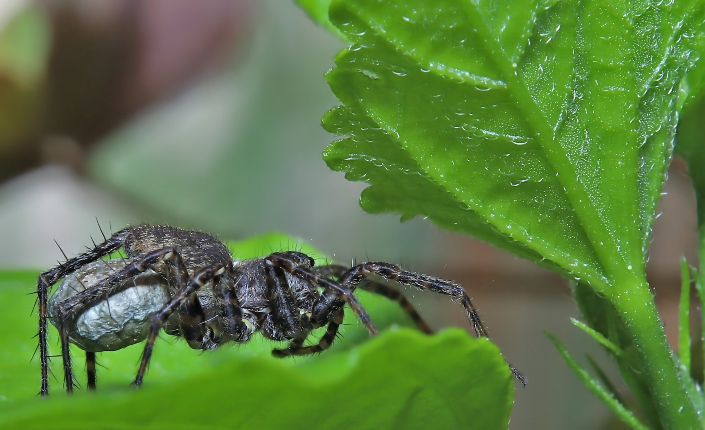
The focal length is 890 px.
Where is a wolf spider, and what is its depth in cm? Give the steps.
Location: (216, 295)
Endpoints: (40, 298), (466, 295)
Apparent span = √((466 − 40)² + (298 − 295)²) = 426 px
Actual span ≈ 1.3 cm
Distance = focal length × actual span / apparent span = 890 × 1.3 / 426 = 2.7 cm
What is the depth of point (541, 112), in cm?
1.9
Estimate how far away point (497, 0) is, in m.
0.02
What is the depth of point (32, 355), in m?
0.03
